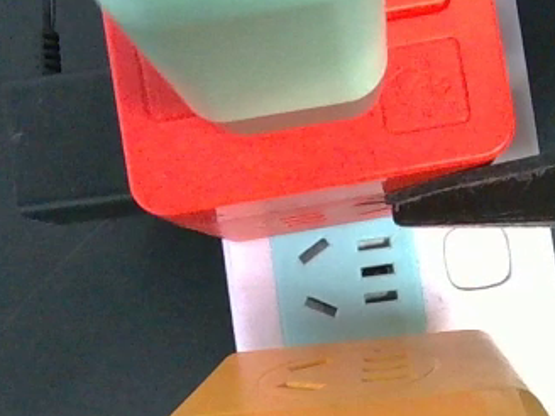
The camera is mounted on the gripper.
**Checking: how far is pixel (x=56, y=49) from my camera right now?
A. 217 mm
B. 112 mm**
A.

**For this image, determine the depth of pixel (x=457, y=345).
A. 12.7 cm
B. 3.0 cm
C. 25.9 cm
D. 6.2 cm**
A.

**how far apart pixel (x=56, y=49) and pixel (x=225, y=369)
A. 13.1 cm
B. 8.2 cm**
A.

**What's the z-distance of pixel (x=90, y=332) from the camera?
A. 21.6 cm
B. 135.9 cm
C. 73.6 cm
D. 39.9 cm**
A.

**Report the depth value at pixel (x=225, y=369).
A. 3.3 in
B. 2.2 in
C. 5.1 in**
C.

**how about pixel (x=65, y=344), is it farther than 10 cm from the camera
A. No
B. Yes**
B.

